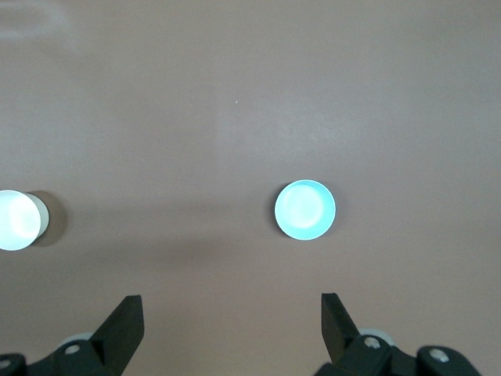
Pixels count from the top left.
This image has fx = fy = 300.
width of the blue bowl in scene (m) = 0.12
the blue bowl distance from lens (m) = 0.64
